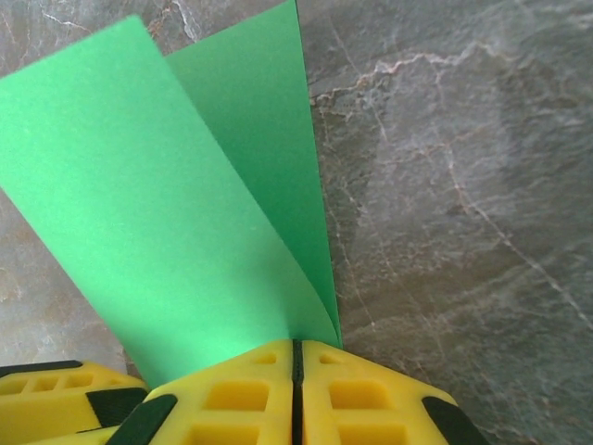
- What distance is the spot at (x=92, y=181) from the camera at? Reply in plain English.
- Depth: 0.100 m.
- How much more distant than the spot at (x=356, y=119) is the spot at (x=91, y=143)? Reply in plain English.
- 0.025 m farther.
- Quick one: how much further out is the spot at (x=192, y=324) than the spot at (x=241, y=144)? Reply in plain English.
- It's 0.024 m deeper.
